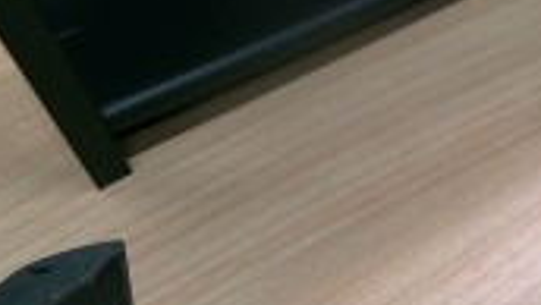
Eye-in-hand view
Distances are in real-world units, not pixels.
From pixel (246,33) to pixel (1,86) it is 12.3 cm.
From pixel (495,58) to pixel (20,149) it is 20.1 cm.
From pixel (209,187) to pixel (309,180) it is 3.8 cm.
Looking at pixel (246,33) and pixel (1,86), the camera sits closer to pixel (246,33).
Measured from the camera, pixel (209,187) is 26.3 cm away.
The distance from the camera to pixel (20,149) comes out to 30.9 cm.
